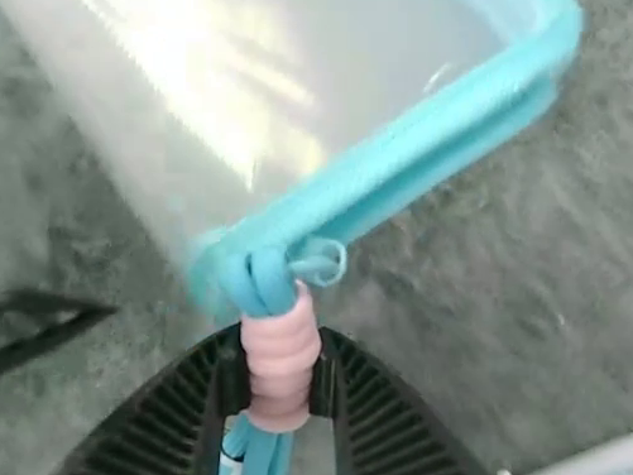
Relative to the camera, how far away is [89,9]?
0.211 metres

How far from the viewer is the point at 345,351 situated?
0.126 meters

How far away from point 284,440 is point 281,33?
0.138 m

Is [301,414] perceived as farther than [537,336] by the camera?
No

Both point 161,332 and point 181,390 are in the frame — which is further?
point 161,332

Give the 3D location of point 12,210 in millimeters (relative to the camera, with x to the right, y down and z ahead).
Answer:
(-106, -9, 200)

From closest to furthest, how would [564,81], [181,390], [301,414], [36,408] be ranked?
[181,390] → [301,414] → [36,408] → [564,81]

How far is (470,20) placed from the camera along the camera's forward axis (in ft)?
0.697

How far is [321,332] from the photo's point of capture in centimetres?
13.4

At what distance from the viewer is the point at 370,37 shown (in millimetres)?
208

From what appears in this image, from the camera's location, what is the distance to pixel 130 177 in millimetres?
206

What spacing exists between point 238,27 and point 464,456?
0.537ft

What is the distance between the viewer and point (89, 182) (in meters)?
0.204

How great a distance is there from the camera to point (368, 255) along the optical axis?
210 mm

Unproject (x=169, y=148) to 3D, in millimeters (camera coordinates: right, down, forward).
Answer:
(-53, -32, 208)

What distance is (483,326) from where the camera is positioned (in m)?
0.211

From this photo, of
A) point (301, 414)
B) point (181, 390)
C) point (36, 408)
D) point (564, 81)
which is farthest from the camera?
point (564, 81)

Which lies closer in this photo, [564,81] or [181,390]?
[181,390]

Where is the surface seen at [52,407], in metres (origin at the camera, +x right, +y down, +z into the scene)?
(-0.090, 0.058, 0.195)

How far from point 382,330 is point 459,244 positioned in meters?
0.044

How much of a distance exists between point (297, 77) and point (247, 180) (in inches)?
1.58

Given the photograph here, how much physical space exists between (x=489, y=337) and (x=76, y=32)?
188 millimetres
